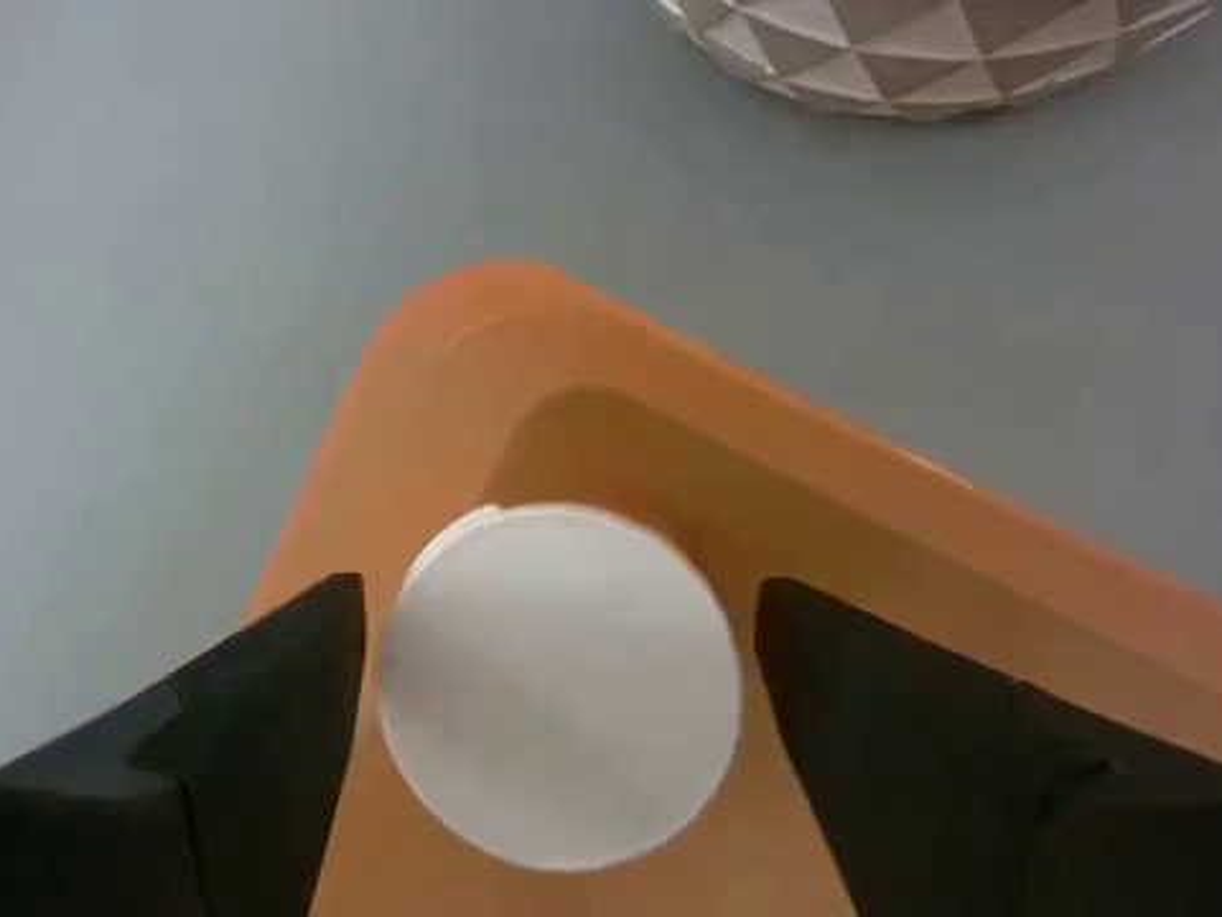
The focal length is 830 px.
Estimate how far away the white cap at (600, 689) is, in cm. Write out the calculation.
Physical size ≈ 4.3 cm
Edge pixels: (380, 689), (742, 689)
Size in pixels = 742 - 380 = 362 px
Depth = focal length * physical size / size in pixels = 830 * 4.3 / 362 = 9.9 cm
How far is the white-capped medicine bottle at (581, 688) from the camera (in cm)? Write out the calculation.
Physical size ≈ 4.4 cm
Edge pixels: (379, 677), (745, 698)
Size in pixels = sqrt((745 - 379)^2 + (698 - 677)^2) = 367 px
Depth = focal length * physical size / size in pixels = 830 * 4.4 / 367 = 10.0 cm
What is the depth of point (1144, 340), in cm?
14.1
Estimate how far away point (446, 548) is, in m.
0.099
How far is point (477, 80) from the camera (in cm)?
16.3
